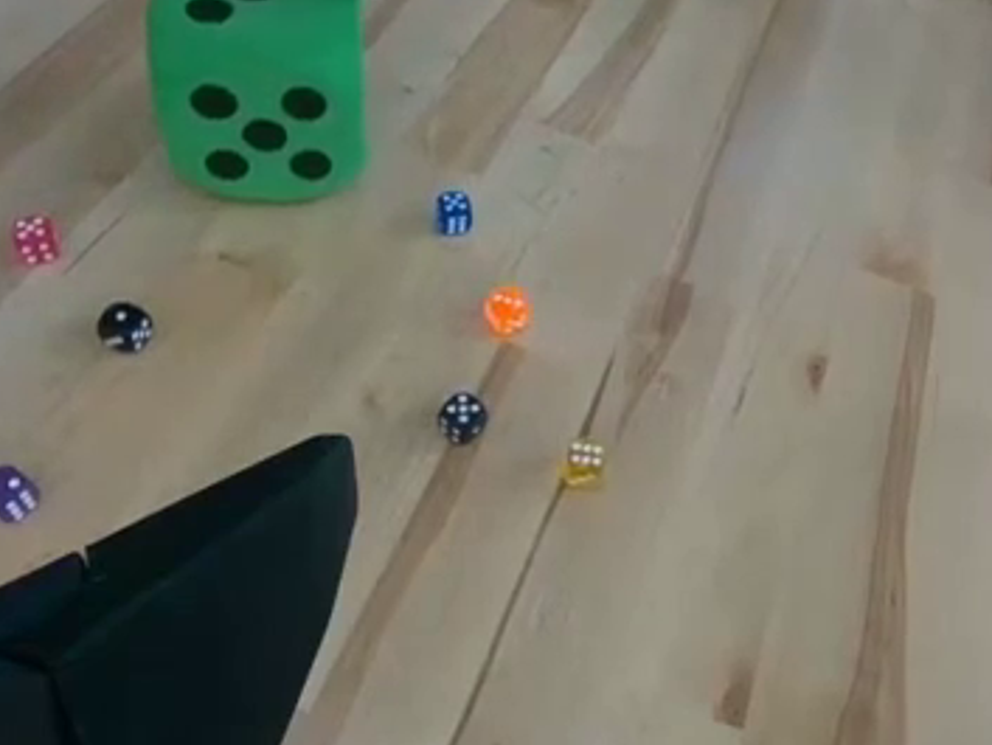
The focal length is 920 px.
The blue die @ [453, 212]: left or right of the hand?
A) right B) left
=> B
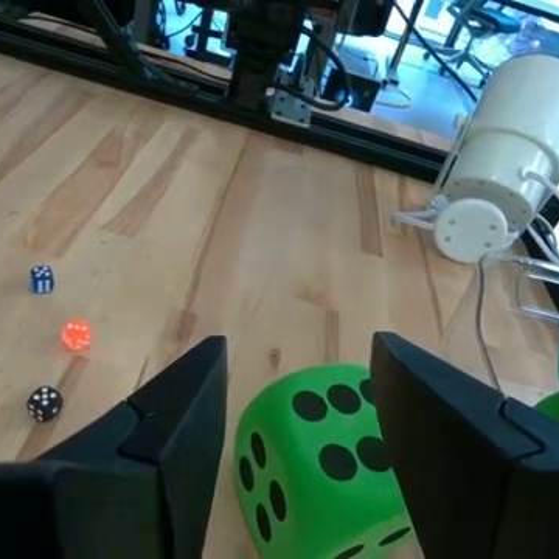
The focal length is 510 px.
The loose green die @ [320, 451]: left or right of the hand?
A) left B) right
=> B
